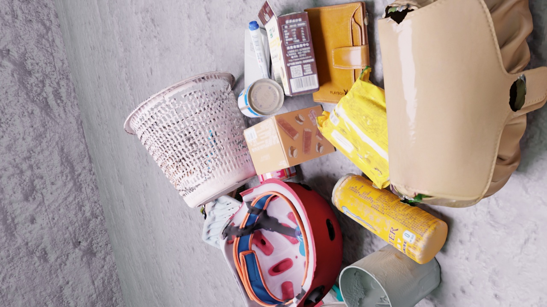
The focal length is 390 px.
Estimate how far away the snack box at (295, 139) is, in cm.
60.8
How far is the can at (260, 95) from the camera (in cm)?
60.8
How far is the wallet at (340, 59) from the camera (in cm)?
52.1
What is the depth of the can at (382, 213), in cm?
50.9
